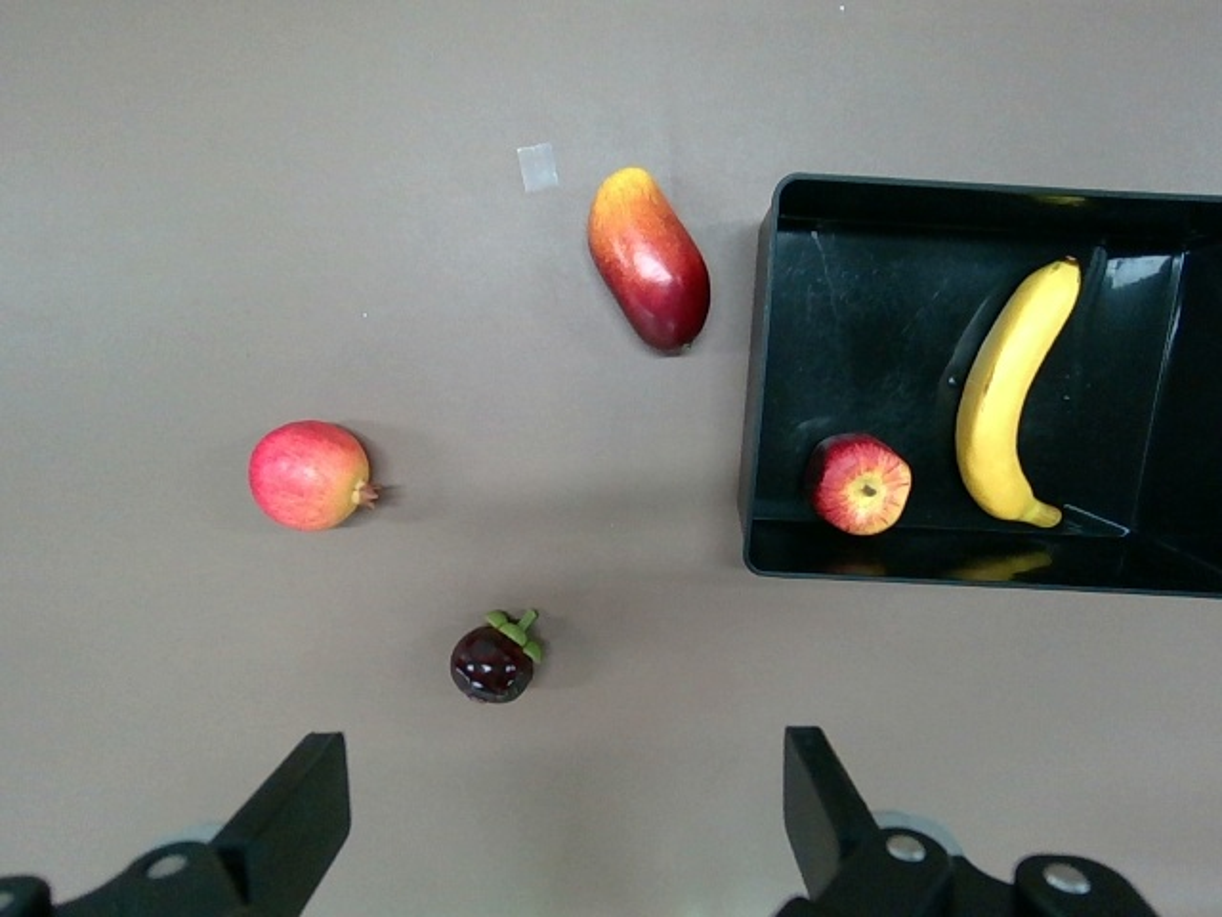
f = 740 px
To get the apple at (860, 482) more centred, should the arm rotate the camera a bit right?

yes

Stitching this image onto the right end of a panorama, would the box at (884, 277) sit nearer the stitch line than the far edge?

no

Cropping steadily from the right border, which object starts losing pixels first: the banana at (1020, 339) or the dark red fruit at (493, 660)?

the banana

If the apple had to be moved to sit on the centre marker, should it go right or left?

left

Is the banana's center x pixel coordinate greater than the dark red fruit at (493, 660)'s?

yes

